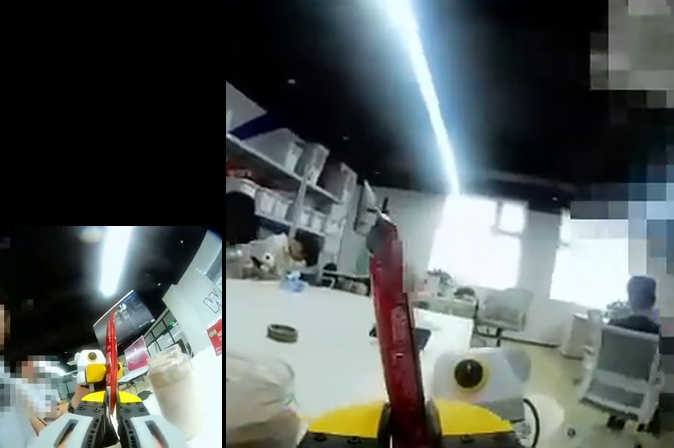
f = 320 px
### How far does the camera sit from the point at (420, 259)?
[A] 5.09 m
[B] 2.89 m
A

### The point at (261, 291): how much farther than the cup located at (230, 418)?
[A] 1.13 m
[B] 2.07 m
A

### Depth to the red coffee pouch located at (386, 325), please.
[A] 0.18 m
[B] 0.11 m
B

### Taking 6.2 m as the threshold, is the point at (260, 124) beyond it from the camera?
[A] No
[B] Yes
A

### The point at (398, 333) vs the point at (562, 307), which is nearer the lens?
[A] the point at (398, 333)
[B] the point at (562, 307)
A

